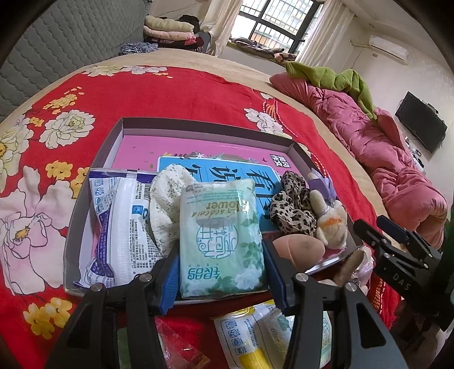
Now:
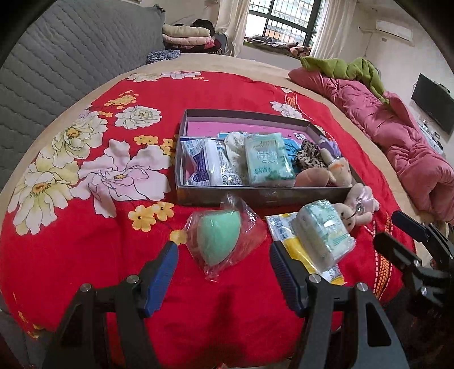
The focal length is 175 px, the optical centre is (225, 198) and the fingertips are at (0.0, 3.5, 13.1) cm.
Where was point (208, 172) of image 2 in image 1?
[110, 263]
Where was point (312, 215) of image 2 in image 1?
[289, 332]
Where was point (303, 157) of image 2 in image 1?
[285, 209]
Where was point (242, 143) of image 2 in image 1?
[179, 195]
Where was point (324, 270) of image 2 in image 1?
out of view
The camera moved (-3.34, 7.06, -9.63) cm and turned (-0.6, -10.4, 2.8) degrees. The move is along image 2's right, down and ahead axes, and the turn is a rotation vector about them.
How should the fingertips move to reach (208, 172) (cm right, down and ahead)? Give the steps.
In image 1: (110, 263)
Lens distortion: too large to triangulate
Depth: about 19.1 cm
Right of the camera = (x - centre x) * depth / focal length = (208 - 225) * 19.1 / 175 = -1.9 cm
Down from the camera = (y - centre y) * depth / focal length = (172 - 198) * 19.1 / 175 = -2.8 cm
From the fingertips = (right, down, depth) - fingertips = (-1.9, -2.8, 19.1) - (0.0, 3.5, 13.1) = (-1.9, -6.3, 6.0) cm
Between the fingers? no
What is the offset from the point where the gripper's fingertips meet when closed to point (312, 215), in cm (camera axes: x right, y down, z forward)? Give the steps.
In image 1: (289, 332)
Lens distortion: too large to triangulate
Depth: about 17.6 cm
Right of the camera: about 9.7 cm
Down from the camera: about 1.8 cm
From the fingertips = (right, down, depth) - fingertips = (9.7, 1.8, 17.6) - (0.0, 3.5, 13.1) = (9.7, -1.7, 4.5) cm
Between the fingers? no
